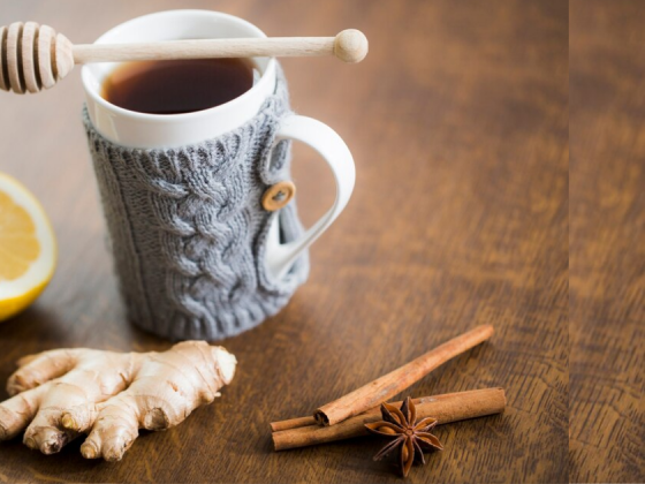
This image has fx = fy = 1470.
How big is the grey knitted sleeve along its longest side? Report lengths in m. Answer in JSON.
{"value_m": 0.114}

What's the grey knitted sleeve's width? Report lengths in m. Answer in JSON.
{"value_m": 0.078}

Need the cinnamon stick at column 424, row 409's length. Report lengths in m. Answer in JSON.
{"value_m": 0.093}

